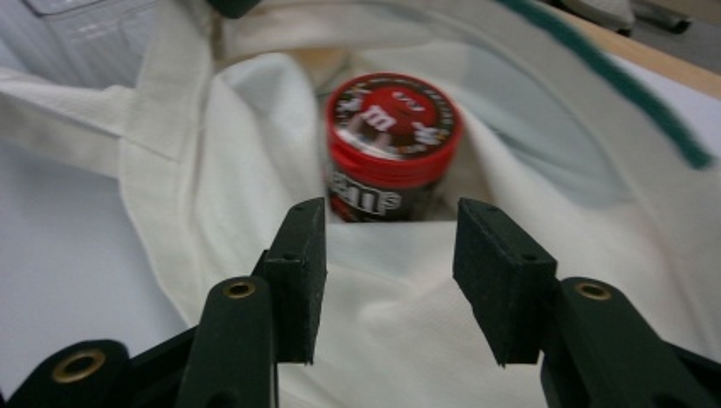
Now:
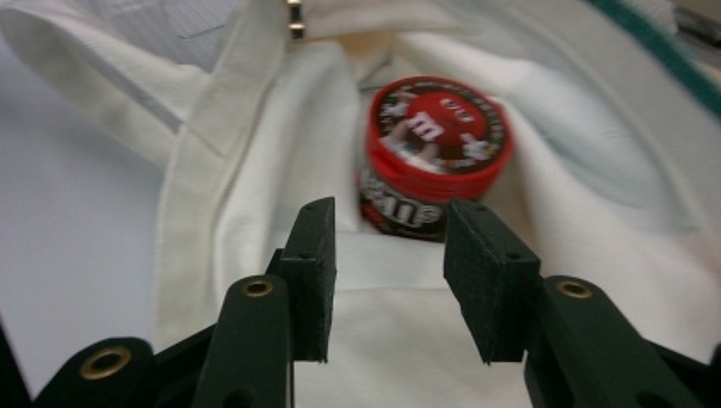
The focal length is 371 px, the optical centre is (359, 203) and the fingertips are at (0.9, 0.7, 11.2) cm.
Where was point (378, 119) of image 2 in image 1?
[334, 115]
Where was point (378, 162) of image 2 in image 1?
[337, 155]
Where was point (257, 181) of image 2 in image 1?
[220, 179]
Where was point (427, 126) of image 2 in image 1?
[381, 118]
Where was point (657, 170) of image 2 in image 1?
[594, 146]
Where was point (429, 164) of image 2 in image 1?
[384, 152]
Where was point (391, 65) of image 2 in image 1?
[350, 69]
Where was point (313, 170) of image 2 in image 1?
[277, 168]
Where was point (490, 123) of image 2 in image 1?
[440, 110]
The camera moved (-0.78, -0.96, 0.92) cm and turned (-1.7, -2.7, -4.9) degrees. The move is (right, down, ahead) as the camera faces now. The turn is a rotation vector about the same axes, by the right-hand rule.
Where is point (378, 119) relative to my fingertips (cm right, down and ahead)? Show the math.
In image 1: (334, 115)
Lens distortion: small
With the camera's turn undone = (334, 115) rotated by (1.7, 2.7, 4.9) degrees = (359, 102)
Disparity in x = 359 - 378 = -19 px
Pixels from centre = 359 - 359 = 0 px
Depth = (focal length * move right - pixels from centre * move ahead) / disparity = (371 * (-0.78) - 0 * 0.92) / (-19) = (-289.38 - 0) / (-19) = -289.38 / (-19) = 15.2 cm
Right of the camera = (x - centre x) * depth / focal length = (378 - 359) * 15.2 / 371 = 0.8 cm
Down from the camera = (y - centre y) * depth / focal length = (119 - 203) * 15.2 / 371 = -3.4 cm
From the fingertips = (right, down, depth) - fingertips = (0.8, -3.4, 15.2) - (0.9, 0.7, 11.2) = (-0.1, -4.1, 4.0) cm
Between the fingers? no
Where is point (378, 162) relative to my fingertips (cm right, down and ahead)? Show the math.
In image 1: (337, 155)
Lens distortion: small
With the camera's turn undone = (337, 155) rotated by (1.7, 2.7, 4.9) degrees = (359, 143)
Disparity in x = 359 - 378 = -19 px
Pixels from centre = 359 - 359 = 0 px
Depth = (focal length * move right - pixels from centre * move ahead) / disparity = (371 * (-0.78) - 0 * 0.92) / (-19) = (-289.38 - 0) / (-19) = -289.38 / (-19) = 15.2 cm
Right of the camera = (x - centre x) * depth / focal length = (378 - 359) * 15.2 / 371 = 0.8 cm
Down from the camera = (y - centre y) * depth / focal length = (162 - 203) * 15.2 / 371 = -1.7 cm
From the fingertips = (right, down, depth) - fingertips = (0.8, -1.7, 15.2) - (0.9, 0.7, 11.2) = (-0.1, -2.4, 4.0) cm
Between the fingers? no
